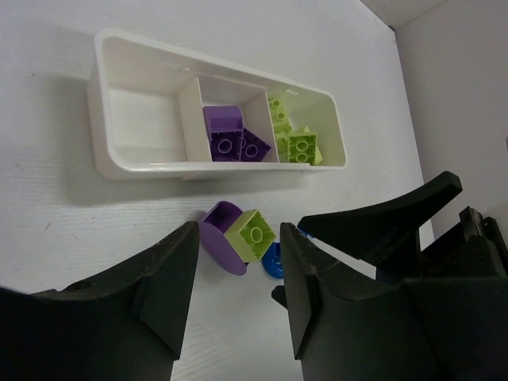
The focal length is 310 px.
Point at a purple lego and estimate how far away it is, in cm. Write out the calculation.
Pixel: (225, 213)
Endpoints: (219, 202), (224, 269)
Size in pixels = √((224 − 219)² + (269 − 202)²) = 67 px
Physical size ≈ 6.4 cm
Depth = focal length × physical size ÷ size in pixels = 310 × 6.4 ÷ 67 = 29.6 cm
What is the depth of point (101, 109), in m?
0.192
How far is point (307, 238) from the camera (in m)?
0.119
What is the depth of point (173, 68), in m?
0.253
